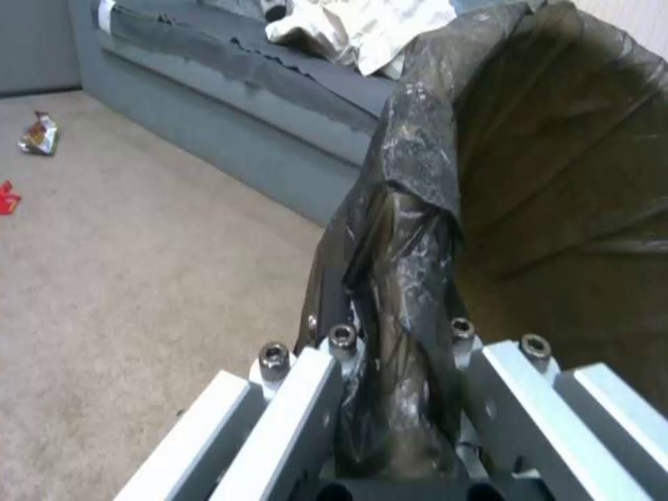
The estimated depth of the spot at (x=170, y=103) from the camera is 1.118 metres.
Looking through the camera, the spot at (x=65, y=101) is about 1.304 metres away.
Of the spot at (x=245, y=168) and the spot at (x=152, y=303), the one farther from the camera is the spot at (x=245, y=168).
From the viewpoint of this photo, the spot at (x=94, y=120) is 1.226 metres away.
